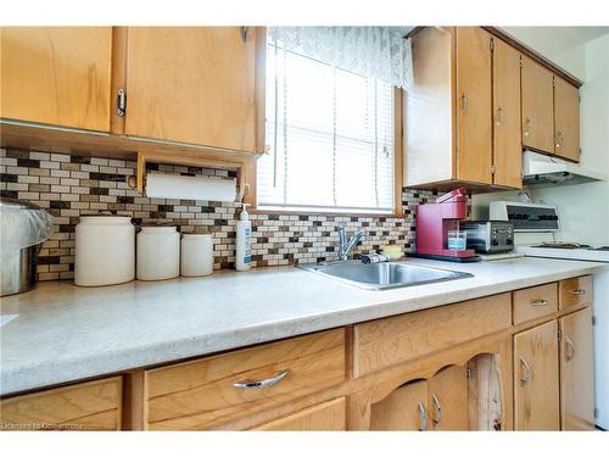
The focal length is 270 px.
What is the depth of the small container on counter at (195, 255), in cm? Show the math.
Endpoints: (196, 233), (196, 277)
Actual size ≈ 16.2 cm
Apparent size = 277 - 233 = 44 px
Distance = focal length · actual size / apparent size = 270 · 16.2 / 44 = 99.4 cm
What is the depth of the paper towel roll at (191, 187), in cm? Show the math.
Endpoints: (145, 184), (237, 190)
Actual size ≈ 32.5 cm
Apparent size = √((237 - 145)² + (190 - 184)²) = 92 px
Distance = focal length · actual size / apparent size = 270 · 32.5 / 92 = 95.4 cm
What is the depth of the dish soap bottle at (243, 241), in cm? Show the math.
Endpoints: (244, 203), (242, 271)
Actual size ≈ 28.0 cm
Apparent size = √((244 - 242)² + (271 - 203)²) = 68 px
Distance = focal length · actual size / apparent size = 270 · 28.0 / 68 = 111.2 cm
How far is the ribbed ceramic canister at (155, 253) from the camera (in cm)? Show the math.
Endpoints: (157, 226), (157, 280)
Actual size ≈ 18.5 cm
Apparent size = 280 - 226 = 54 px
Distance = focal length · actual size / apparent size = 270 · 18.5 / 54 = 92.5 cm
